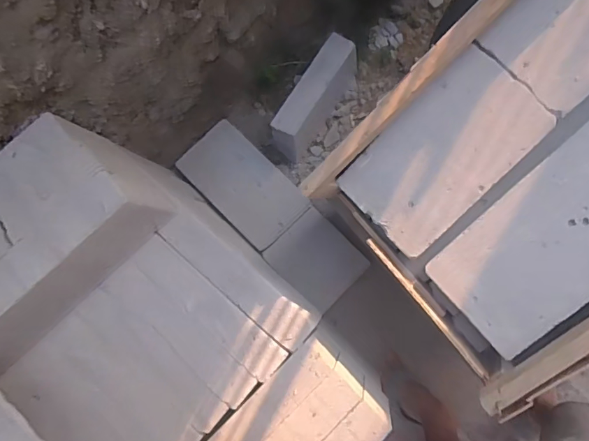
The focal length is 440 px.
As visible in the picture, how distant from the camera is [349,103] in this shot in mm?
1293

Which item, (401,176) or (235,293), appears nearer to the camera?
(401,176)

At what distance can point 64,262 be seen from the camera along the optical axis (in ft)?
2.521

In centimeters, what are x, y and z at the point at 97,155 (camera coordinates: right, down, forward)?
(-33.7, -11.5, 78.7)

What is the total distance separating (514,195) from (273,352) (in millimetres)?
526

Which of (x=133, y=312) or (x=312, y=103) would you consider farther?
(x=312, y=103)

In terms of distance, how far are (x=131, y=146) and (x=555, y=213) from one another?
2.909ft

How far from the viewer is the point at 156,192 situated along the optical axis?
2.958 ft

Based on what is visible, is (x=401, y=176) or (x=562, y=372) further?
(x=401, y=176)

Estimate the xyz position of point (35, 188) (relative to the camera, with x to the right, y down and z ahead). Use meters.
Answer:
(-0.413, -0.054, 0.747)

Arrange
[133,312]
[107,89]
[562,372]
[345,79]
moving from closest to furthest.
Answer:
[562,372] → [107,89] → [133,312] → [345,79]

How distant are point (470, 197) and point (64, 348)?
0.826 m

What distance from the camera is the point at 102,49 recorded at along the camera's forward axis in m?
0.753

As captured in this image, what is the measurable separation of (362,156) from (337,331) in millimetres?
671

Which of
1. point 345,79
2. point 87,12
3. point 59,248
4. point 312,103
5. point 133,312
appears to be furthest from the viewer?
point 345,79

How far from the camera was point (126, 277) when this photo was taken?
3.052 feet

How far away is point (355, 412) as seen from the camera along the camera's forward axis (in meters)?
0.836

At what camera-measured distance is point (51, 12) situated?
24.86 inches

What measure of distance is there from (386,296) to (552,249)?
24.89 inches

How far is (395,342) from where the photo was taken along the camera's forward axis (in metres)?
1.217

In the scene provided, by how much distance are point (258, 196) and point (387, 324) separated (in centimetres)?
50.7

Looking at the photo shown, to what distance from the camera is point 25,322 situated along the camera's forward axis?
2.716ft

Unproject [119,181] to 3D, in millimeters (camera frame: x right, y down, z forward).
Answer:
(-299, -71, 787)
